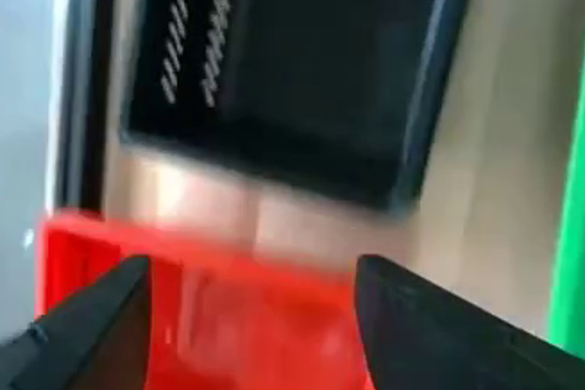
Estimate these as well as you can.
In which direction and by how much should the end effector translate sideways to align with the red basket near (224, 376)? Close to 0.3 cm left.
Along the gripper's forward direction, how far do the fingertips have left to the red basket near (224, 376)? 14.9 cm from the fingertips.
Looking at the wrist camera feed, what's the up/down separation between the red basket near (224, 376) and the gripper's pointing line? I'd say 13.9 cm down.
